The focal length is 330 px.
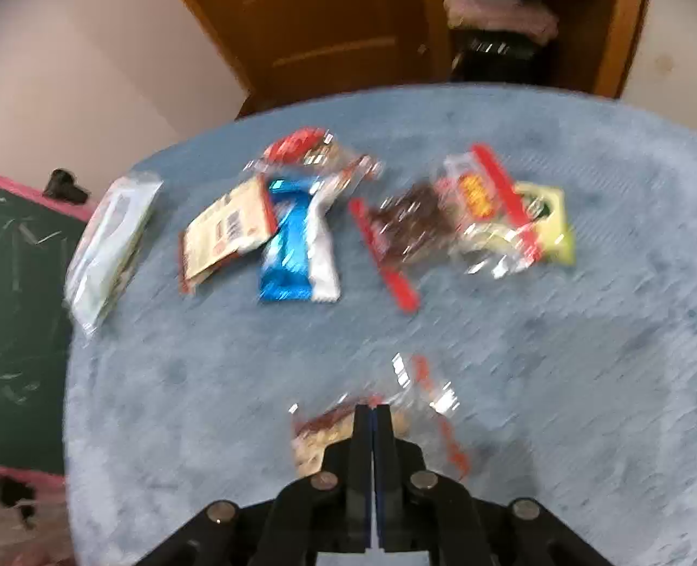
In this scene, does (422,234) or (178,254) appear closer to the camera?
(422,234)

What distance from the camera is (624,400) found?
11.6 cm

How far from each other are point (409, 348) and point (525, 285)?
70mm

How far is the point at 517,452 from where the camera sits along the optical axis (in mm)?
126

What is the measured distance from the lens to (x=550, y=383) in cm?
13.4

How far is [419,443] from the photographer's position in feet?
0.466

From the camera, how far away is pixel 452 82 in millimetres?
1157

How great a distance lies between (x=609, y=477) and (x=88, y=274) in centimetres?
38.3

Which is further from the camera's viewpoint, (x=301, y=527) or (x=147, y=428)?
(x=147, y=428)

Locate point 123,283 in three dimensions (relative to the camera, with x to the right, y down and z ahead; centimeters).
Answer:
(-20.0, -0.7, 24.5)

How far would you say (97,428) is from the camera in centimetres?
20.8

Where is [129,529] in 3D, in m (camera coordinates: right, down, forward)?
(-0.184, 0.188, 0.166)

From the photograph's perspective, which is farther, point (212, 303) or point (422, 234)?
point (212, 303)

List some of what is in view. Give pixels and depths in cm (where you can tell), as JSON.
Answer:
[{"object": "small clear nut packet", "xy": [330, 431]}, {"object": "blue table cloth", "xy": [611, 387], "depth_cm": 12.1}, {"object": "blue packet", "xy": [295, 247], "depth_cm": 18.1}, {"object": "beige packet", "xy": [224, 231], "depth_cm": 20.2}]

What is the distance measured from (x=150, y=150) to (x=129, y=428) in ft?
3.369

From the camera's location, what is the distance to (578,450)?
11.6 cm

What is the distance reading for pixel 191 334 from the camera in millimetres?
205

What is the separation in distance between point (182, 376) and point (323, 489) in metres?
0.166
